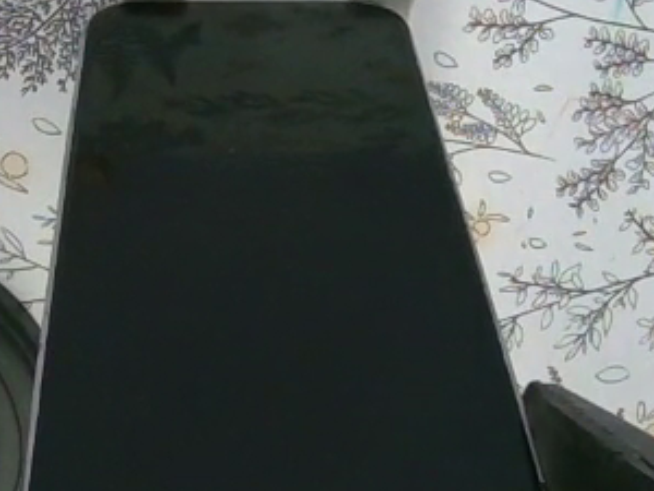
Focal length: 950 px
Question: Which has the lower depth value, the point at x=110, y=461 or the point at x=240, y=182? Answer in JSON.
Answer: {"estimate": "point at x=110, y=461"}

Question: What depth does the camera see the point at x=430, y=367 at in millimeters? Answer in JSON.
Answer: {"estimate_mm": 139}

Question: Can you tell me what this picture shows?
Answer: A dark, glossy, phone-like slab with rounded corners lies on a white surface printed with leafy branches, with parts of dark objects at the left and right edges.

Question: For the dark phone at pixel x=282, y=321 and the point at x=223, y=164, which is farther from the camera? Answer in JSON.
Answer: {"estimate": "point at x=223, y=164"}

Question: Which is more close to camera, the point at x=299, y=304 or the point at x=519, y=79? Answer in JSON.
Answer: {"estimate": "point at x=299, y=304"}

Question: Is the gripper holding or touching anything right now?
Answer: Nothing that can be clearly seen

